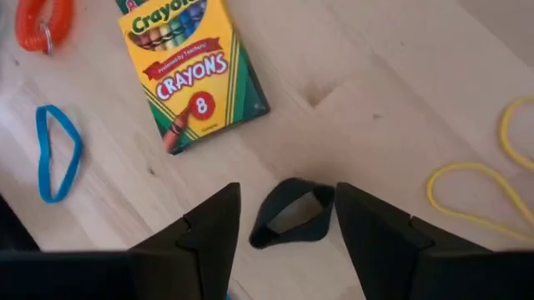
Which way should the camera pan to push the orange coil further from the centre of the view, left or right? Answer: right
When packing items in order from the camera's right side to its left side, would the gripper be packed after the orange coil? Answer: no
